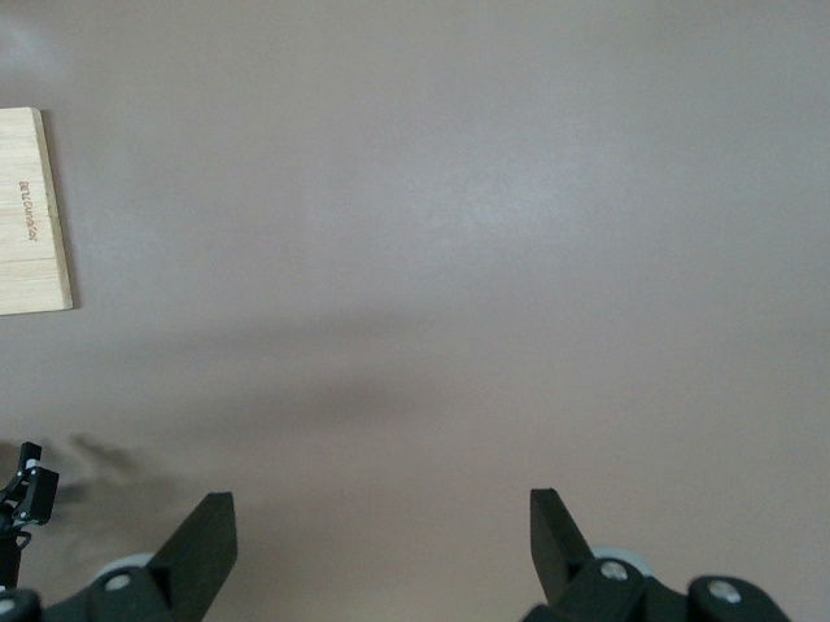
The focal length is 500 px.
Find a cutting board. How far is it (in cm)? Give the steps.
Location: (33, 262)
Opposite edges: (36, 110), (36, 311)
Apparent size = 311 − 110 = 201 px
True size ≈ 23.5 cm
Depth = focal length × true size ÷ apparent size = 500 × 23.5 ÷ 201 = 58.5 cm
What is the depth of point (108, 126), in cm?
59.1
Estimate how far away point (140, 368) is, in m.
0.63
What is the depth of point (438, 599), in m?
0.67
